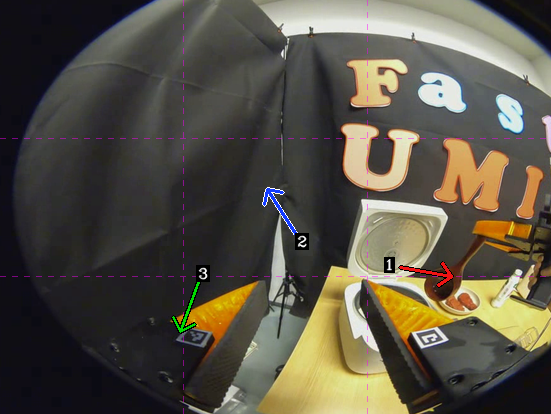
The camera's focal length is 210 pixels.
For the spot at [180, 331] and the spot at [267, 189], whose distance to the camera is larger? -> the spot at [267, 189]
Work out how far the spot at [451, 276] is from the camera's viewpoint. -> 0.230 m
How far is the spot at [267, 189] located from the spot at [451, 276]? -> 0.749 m
